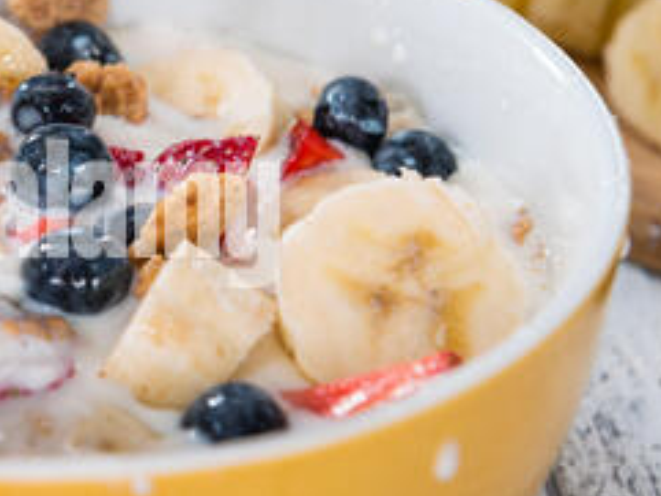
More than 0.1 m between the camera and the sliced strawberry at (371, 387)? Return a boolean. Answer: True
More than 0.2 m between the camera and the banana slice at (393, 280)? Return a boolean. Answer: True
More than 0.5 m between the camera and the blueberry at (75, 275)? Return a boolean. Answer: False
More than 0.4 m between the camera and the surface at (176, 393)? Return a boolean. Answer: False
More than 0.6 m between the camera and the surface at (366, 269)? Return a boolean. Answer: False
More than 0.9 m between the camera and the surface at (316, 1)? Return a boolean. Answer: False
